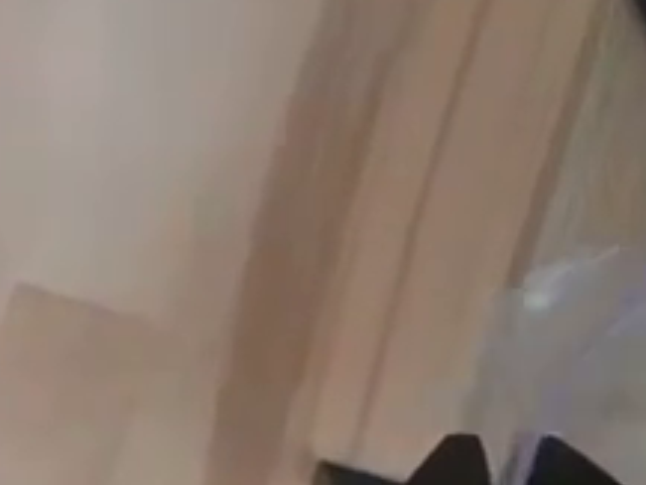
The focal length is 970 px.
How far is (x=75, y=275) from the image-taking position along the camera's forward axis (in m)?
0.315

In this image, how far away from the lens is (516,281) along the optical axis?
33.3cm

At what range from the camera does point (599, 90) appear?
332 millimetres

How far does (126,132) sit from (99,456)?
0.104 metres

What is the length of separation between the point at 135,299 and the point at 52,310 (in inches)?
1.01

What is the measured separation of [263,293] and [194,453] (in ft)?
0.190

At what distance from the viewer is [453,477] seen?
0.090 meters

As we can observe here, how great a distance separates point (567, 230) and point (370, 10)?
3.96 inches

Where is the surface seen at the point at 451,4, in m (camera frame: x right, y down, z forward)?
(0.043, -0.079, 0.325)

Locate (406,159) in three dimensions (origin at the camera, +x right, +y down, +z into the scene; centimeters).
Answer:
(2.9, -2.8, 32.5)

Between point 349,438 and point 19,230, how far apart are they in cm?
12.5

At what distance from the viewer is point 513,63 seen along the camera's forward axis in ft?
1.076

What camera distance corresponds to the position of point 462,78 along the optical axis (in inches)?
12.84

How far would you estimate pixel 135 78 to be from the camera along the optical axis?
31.5cm

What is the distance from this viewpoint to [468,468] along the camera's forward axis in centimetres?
9.3

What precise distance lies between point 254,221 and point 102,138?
0.053 m

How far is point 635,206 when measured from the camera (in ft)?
1.101

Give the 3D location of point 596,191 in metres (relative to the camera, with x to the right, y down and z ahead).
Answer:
(0.097, -0.018, 0.334)
